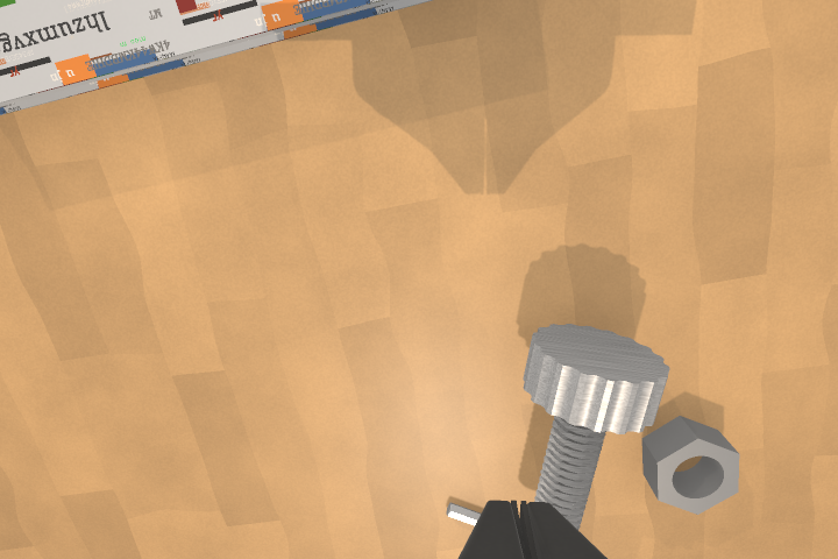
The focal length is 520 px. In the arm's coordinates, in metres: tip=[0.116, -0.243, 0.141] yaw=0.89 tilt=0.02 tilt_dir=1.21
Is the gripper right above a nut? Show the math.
Nut: at (696, 479)
Spot straight below the gripper: (483, 346)
Gap right in the image ~ 0.074 m
Gap up in the image ~ -0.045 m
Image right, in the arm's axes = (cos(yaw), sin(yaw)) = (cos(0.89), sin(0.89)) = (0.629, 0.777)
Image up, in the arm's axes = (-sin(yaw), cos(yaw)) = (-0.777, 0.629)
Move = gap right * image right + gap up * image up = 0.074 * (0.629, 0.777) + (-0.045) * (-0.777, 0.629) = (0.082, 0.029) m
Goal = tip + move = (0.116, -0.243) + (0.082, 0.029) = (0.198, -0.214) m
Distance to move = sqrt(0.082**2 + 0.029**2) = 0.087 m
Lined up (within 0.02 m)? 0.087 >= 0.02, so no
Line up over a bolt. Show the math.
Bolt: at (590, 396)
Spot straight below the gripper: (483, 346)
Gap right in the image ~ 0.025 m
Gap up in the image ~ 0.002 m
Image right, in the arm's axes = (cos(yaw), sin(yaw)) = (cos(0.89), sin(0.89)) = (0.629, 0.777)
Image up, in the arm's axes = (-sin(yaw), cos(yaw)) = (-0.777, 0.629)
Move = gap right * image right + gap up * image up = 0.025 * (0.629, 0.777) + 0.002 * (-0.777, 0.629) = (0.014, 0.021) m
Goal = tip + move = (0.116, -0.243) + (0.014, 0.021) = (0.130, -0.222) m
Distance to move = sqrt(0.014**2 + 0.021**2) = 0.025 m
Lined up before moving (within 0.02 m)? 0.025 >= 0.02, so no
